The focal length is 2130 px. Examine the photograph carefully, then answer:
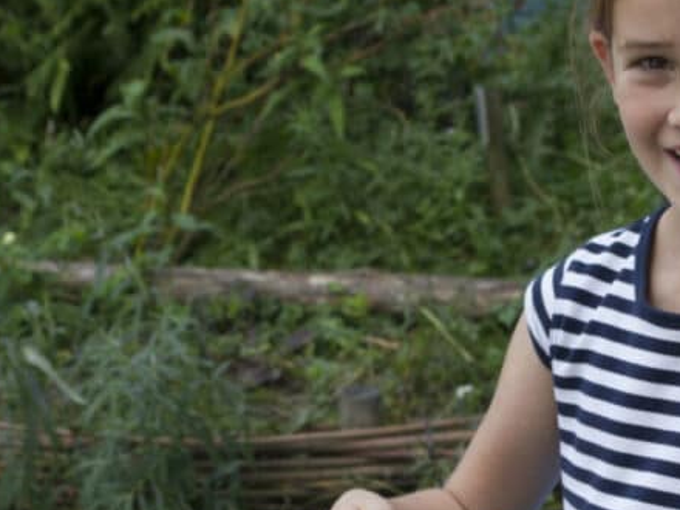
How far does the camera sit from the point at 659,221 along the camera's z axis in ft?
7.02

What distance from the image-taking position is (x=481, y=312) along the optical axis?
4.79m

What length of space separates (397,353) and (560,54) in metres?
1.48

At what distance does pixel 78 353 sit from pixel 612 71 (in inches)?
104

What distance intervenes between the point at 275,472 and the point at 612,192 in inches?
64.1

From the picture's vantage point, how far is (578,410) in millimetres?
2071

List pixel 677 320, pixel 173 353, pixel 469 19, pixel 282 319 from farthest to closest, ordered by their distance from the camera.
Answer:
pixel 469 19 → pixel 282 319 → pixel 173 353 → pixel 677 320

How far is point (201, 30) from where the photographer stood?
6096 mm

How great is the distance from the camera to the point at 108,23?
20.5 ft

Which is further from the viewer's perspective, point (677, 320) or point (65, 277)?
point (65, 277)

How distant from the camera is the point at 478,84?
5.77 m

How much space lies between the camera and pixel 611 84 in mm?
2095

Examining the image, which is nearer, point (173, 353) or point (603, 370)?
point (603, 370)

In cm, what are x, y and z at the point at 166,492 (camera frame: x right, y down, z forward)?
(-32, 44, 401)

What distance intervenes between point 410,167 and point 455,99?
15.5 inches

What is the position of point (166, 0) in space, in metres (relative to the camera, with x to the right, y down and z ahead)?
(-0.48, -0.70, 5.99)

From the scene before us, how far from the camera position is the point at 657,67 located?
196 cm

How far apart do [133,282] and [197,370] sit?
2.65 feet

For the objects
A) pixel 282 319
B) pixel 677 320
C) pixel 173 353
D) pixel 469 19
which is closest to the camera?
pixel 677 320

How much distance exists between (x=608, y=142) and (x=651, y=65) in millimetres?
3768

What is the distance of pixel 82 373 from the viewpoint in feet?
14.9

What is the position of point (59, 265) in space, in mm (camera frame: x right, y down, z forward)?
(-660, 25, 5115)
